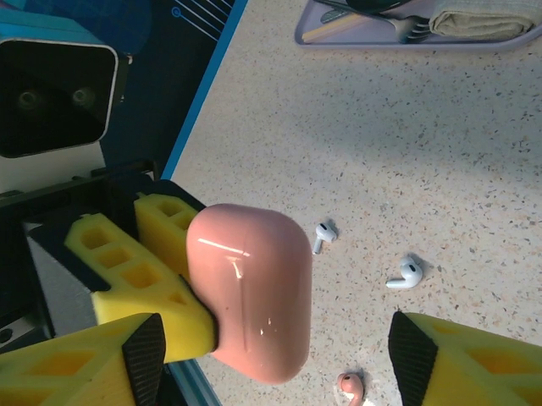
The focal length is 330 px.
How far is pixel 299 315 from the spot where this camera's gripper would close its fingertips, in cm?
1.0

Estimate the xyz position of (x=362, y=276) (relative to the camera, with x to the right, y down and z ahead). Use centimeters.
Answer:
(8.1, 6.3, 29.7)

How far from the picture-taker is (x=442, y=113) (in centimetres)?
28.4

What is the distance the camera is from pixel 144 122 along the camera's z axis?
66.3 cm

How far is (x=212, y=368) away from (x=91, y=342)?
37.7 centimetres

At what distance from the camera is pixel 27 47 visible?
106 mm

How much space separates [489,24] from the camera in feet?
0.823

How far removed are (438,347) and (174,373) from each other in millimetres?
472

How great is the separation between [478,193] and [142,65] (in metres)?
0.613

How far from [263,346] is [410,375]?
42 mm

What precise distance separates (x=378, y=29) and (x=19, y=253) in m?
0.379

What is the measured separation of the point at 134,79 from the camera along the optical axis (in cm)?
62.8

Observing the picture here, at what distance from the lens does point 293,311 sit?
0.320 feet

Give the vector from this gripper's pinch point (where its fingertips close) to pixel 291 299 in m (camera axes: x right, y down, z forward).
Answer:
(0.004, -0.008, 0.003)

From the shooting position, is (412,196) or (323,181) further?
(323,181)

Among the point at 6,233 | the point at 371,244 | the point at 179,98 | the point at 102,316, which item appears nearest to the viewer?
the point at 102,316

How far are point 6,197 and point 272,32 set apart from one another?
493 millimetres

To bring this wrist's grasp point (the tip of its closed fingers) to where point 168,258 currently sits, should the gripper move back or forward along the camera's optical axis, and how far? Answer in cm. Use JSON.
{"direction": "forward", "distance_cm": 3.5}

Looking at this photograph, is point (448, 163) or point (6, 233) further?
point (448, 163)

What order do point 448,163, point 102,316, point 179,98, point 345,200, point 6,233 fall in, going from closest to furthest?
point 102,316
point 6,233
point 448,163
point 345,200
point 179,98

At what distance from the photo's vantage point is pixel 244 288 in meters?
0.097

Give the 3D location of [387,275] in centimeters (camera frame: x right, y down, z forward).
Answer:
(9.8, 5.9, 28.1)

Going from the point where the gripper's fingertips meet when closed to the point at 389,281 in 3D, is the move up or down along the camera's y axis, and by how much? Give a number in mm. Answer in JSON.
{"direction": "down", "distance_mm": 27}

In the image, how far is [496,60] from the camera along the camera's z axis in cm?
26.3

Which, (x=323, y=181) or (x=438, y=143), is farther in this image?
(x=323, y=181)

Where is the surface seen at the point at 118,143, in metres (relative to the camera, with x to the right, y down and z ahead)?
(-0.303, -0.124, 0.648)

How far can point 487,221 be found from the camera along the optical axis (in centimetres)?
23.7
